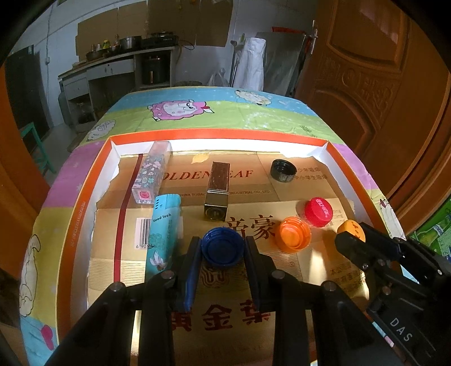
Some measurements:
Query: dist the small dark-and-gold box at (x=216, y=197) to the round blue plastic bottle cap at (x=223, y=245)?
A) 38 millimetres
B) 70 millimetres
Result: A
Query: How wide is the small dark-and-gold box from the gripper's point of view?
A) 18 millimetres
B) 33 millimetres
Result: A
